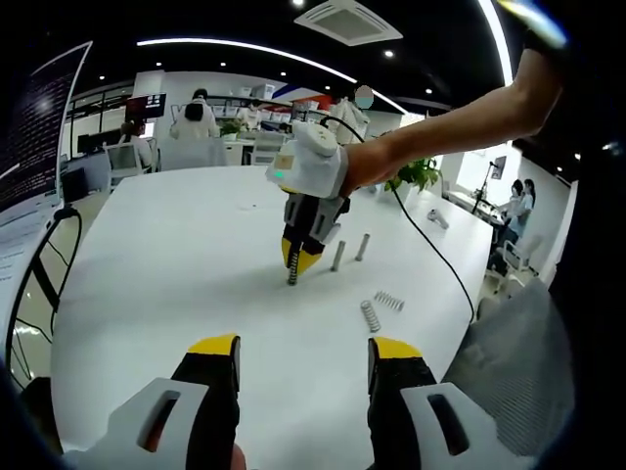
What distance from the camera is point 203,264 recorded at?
1.043ft

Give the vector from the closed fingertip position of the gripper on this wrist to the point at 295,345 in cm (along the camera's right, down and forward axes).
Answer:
(-1.8, 6.3, 11.2)

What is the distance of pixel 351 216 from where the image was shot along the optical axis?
641 millimetres

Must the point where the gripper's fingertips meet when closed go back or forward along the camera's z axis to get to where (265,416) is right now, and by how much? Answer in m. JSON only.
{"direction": "forward", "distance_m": 0.028}

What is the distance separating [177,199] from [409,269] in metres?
0.667

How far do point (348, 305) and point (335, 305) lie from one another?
0.069 ft

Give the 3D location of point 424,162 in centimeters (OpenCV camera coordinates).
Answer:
(50.1, -35.2, 74.0)

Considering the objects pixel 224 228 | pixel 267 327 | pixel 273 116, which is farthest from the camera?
pixel 273 116

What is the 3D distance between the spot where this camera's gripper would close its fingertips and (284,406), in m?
0.113

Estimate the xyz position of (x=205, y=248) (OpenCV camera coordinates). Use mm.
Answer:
(-193, 9, 359)

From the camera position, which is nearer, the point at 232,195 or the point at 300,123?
the point at 300,123

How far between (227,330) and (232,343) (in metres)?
0.155

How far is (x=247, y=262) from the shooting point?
13.69 inches

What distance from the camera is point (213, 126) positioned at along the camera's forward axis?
2.045 m

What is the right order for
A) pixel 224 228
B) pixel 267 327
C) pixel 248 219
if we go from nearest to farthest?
pixel 267 327 → pixel 224 228 → pixel 248 219

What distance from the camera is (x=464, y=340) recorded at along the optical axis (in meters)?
0.262

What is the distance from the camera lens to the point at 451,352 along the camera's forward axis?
22.9cm

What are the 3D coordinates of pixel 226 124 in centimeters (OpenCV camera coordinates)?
(-144.1, -210.3, 302.5)

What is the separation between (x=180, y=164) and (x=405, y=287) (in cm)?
120.3

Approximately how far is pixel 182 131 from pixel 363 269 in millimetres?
2468

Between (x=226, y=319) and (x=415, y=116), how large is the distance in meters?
6.675

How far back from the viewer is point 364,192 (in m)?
0.999

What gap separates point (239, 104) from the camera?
4.299 meters

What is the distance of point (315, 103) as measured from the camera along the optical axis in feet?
16.182

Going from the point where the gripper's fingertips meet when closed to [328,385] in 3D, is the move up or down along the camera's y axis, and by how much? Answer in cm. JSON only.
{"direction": "down", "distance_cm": 9.5}

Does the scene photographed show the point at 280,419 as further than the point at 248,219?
No

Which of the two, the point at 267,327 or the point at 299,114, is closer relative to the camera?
the point at 267,327
